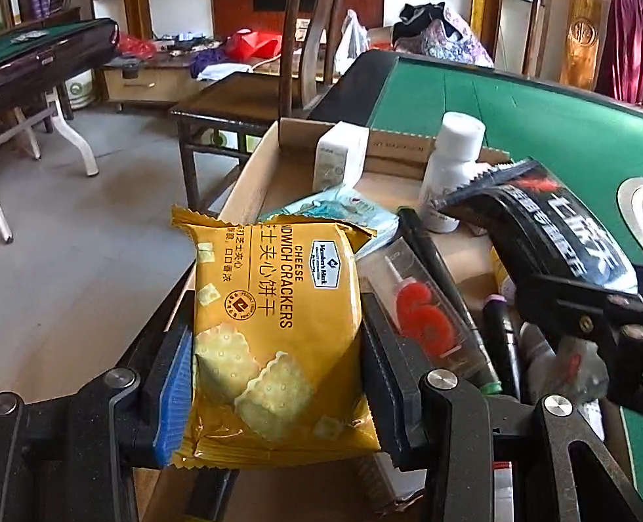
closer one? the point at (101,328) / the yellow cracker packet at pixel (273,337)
The yellow cracker packet at pixel (273,337), it seems.

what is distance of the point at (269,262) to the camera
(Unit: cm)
Roughly 11.2 centimetres.

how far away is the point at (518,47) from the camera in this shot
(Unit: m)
I'd say 1.832 metres.

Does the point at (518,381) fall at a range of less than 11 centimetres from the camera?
no

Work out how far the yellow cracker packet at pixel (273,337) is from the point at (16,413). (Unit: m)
approx 0.066 metres

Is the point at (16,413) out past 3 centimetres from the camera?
yes

